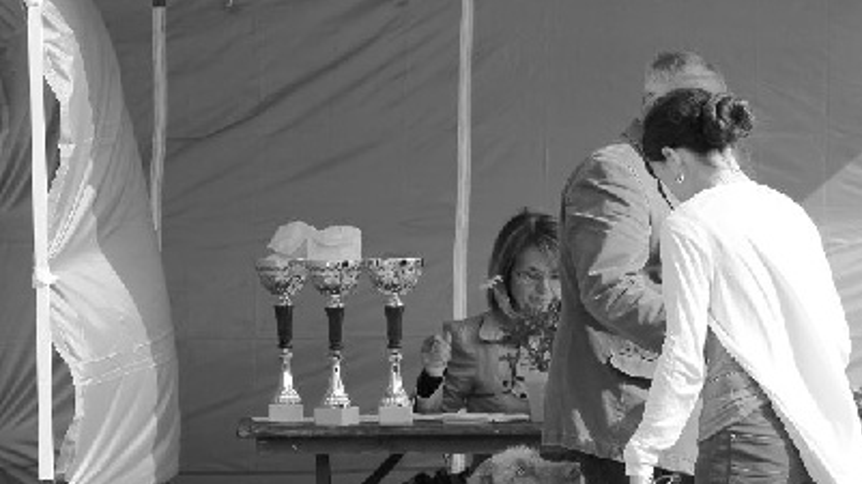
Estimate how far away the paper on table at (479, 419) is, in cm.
1820.3
